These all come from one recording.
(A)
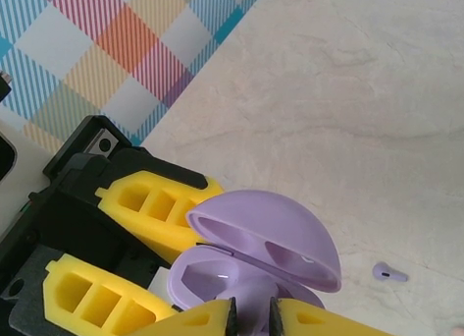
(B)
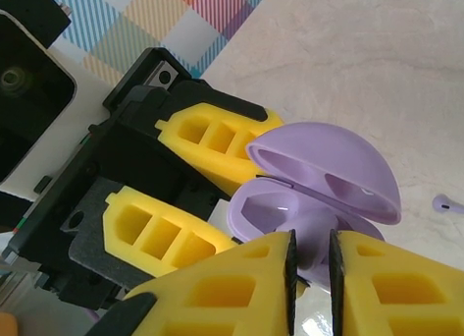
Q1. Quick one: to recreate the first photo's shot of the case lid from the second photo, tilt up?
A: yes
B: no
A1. A

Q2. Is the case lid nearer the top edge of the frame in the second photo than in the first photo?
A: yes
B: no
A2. A

